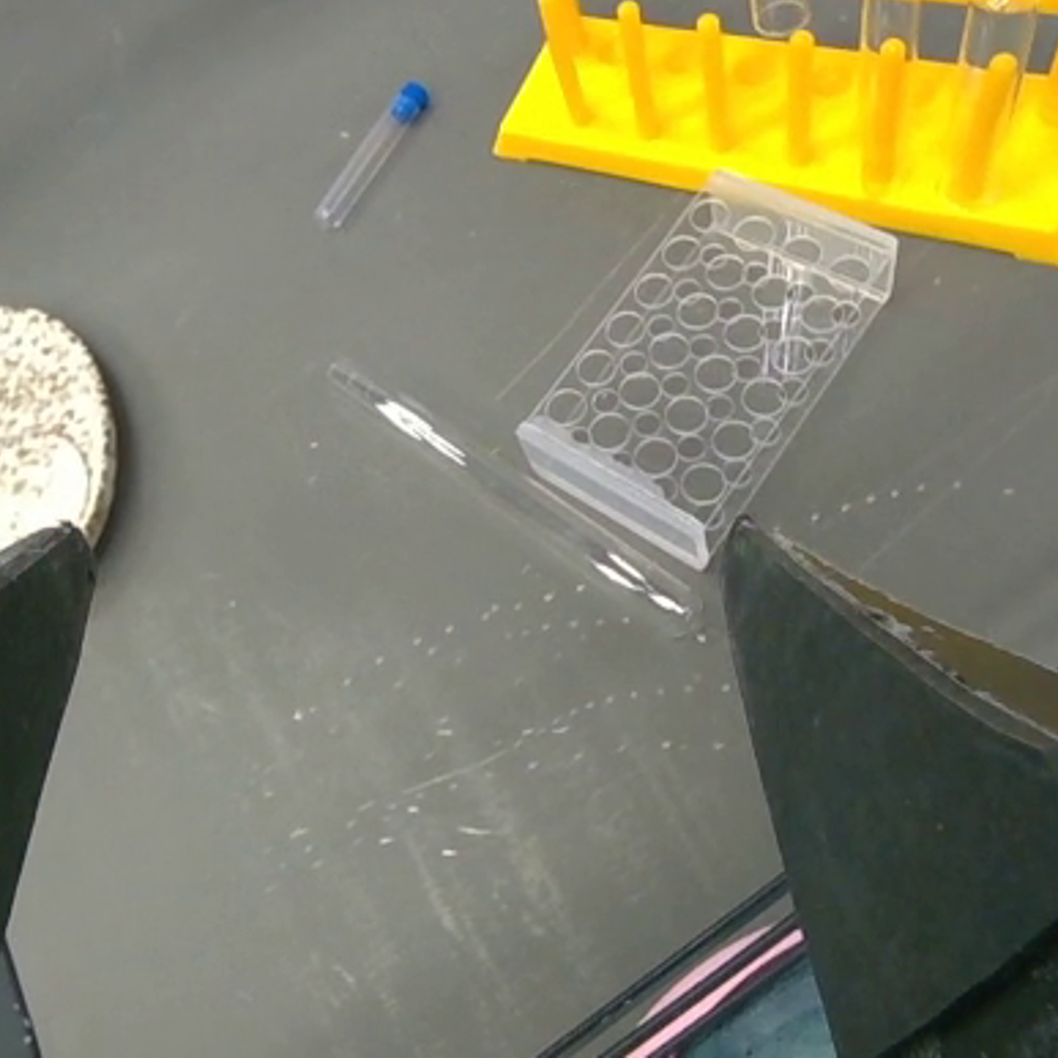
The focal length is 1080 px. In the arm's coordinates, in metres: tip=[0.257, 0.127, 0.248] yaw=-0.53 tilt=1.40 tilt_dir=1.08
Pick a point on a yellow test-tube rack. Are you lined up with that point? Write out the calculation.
Yellow test-tube rack: pixel (865, 135)
Going straight down, the gripper lands at: (606, 827)
Gap right in the image ≈ 0.124 m
Gap up in the image ≈ 0.234 m
Image right, in the arm's axes = (cos(yaw), sin(yaw)) = (cos(-0.53), sin(-0.53)) = (0.863, -0.506)
Image up, in the arm's axes = (-sin(yaw), cos(yaw)) = (0.506, 0.863)
Move = gap right × image right + gap up × image up = 0.124 × (0.863, -0.506) + 0.234 × (0.506, 0.863) = (0.225, 0.139) m
Target = tip + move = (0.257, 0.127) + (0.225, 0.139) = (0.482, 0.266) m
Length of the move = √(0.225² + 0.139²) = 0.264 m
Lined up (within 0.02 m)? 0.264 ≥ 0.02, so no
